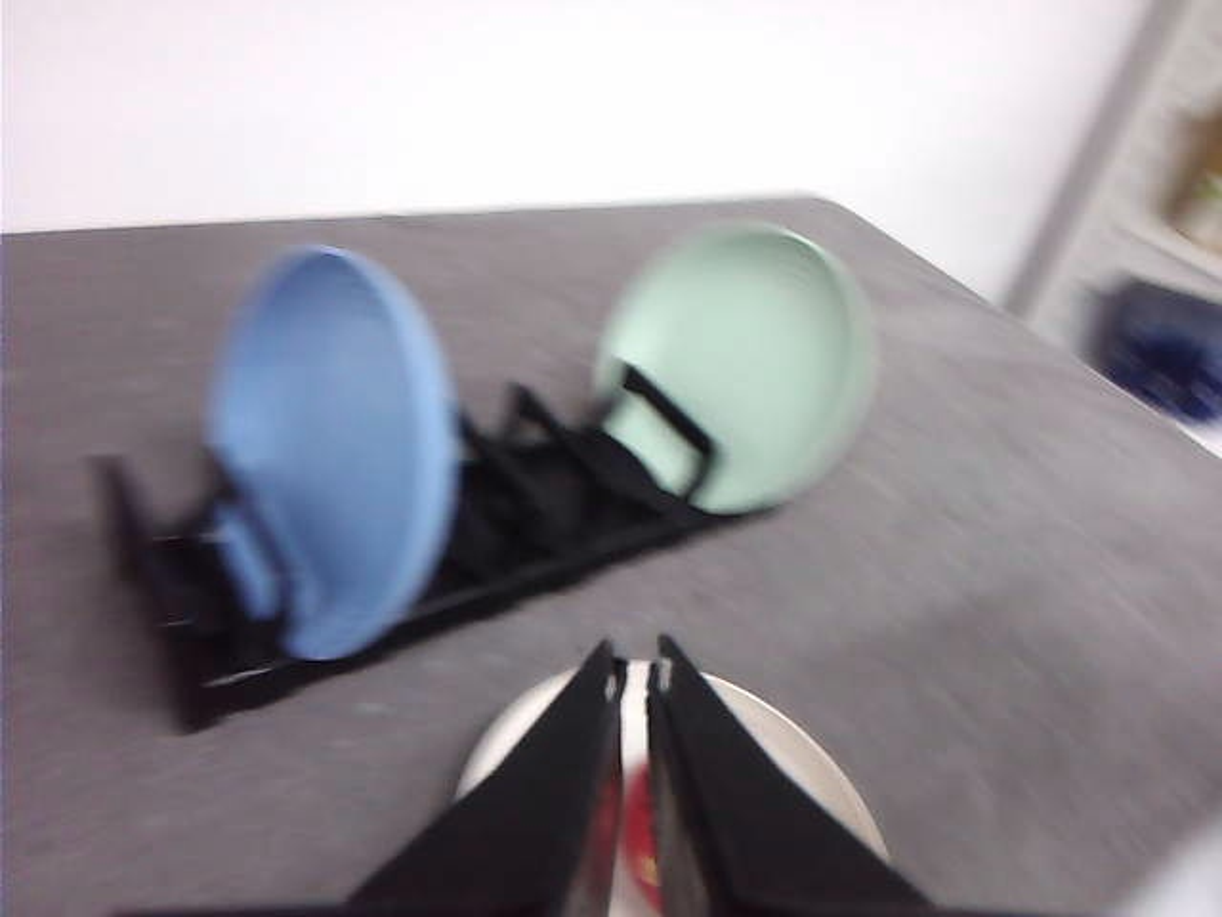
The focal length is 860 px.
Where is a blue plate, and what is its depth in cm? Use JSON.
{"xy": [333, 402], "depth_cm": 46.2}
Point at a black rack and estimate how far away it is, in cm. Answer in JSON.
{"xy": [527, 530], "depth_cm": 48.2}
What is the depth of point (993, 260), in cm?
159.7
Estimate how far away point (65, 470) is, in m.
0.52
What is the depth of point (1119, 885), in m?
0.46
